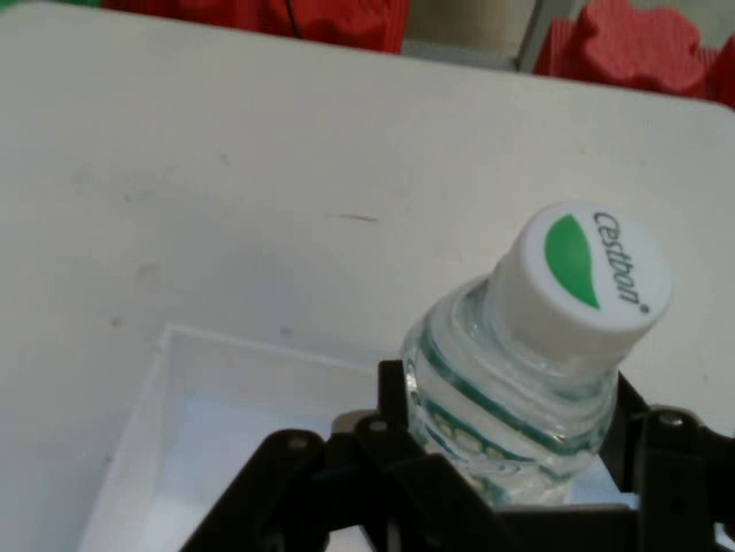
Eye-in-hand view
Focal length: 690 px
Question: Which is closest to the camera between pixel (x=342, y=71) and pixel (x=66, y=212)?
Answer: pixel (x=66, y=212)

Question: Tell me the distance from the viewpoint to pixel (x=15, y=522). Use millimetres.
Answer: 342 millimeters

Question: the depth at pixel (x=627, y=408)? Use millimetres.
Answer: 156 millimeters

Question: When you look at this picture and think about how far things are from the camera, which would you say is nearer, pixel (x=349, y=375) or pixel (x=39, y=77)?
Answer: pixel (x=349, y=375)

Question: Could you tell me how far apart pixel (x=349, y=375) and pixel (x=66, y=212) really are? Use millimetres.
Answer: 234 millimeters

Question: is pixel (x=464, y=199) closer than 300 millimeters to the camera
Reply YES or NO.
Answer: NO

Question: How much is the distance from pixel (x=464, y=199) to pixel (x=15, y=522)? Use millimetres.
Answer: 332 millimeters

